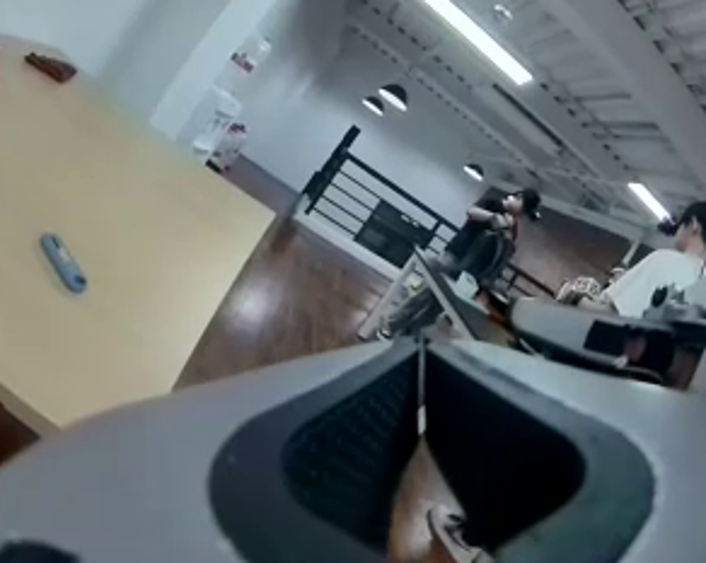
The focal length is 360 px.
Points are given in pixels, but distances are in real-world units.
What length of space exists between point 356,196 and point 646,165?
3239 millimetres

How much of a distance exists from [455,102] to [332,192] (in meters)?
1.70

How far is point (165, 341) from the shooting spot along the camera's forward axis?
474 millimetres

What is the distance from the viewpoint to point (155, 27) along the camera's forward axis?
1.26 metres

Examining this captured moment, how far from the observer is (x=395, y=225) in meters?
3.85

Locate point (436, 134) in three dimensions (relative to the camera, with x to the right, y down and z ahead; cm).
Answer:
(91.8, -163.6, 379.6)

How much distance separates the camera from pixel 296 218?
360.4 centimetres

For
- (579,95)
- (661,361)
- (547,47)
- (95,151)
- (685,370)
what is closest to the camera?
(685,370)

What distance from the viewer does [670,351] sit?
7.73 inches

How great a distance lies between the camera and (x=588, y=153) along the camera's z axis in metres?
3.26

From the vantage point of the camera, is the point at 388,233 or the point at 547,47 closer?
the point at 547,47

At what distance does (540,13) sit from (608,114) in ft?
4.43

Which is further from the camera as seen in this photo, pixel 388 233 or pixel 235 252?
pixel 388 233

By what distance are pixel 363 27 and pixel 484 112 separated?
168.3 cm

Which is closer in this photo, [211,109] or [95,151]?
[95,151]

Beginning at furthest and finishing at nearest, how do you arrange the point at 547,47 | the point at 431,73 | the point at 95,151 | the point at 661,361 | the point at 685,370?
1. the point at 431,73
2. the point at 547,47
3. the point at 95,151
4. the point at 661,361
5. the point at 685,370

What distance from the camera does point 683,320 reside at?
0.622ft

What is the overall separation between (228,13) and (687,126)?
9.672 ft

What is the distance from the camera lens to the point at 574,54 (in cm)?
217.4

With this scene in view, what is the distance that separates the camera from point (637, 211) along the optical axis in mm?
3477

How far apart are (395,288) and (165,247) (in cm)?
189.5

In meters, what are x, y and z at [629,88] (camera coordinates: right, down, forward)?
(1.757, -1.137, 1.668)

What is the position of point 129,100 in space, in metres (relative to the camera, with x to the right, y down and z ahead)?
(-1.017, -0.713, 1.392)
